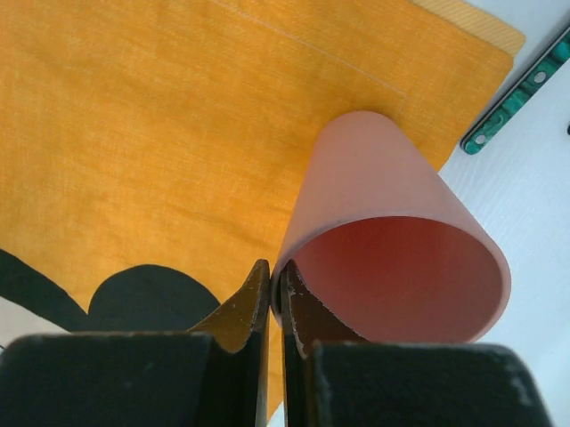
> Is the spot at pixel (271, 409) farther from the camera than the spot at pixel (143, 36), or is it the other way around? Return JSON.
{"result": "spot at pixel (143, 36)"}
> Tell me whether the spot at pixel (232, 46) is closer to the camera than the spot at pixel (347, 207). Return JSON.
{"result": false}
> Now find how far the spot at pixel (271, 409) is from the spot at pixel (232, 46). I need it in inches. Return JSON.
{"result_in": 7.5}
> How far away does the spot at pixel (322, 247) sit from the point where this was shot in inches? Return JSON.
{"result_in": 8.0}
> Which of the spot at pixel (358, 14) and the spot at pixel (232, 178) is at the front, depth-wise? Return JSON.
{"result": "spot at pixel (358, 14)"}
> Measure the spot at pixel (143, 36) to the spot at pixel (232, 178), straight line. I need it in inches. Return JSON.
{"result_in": 3.9}
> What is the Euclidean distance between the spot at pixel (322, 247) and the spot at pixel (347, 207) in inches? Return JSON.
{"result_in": 3.4}
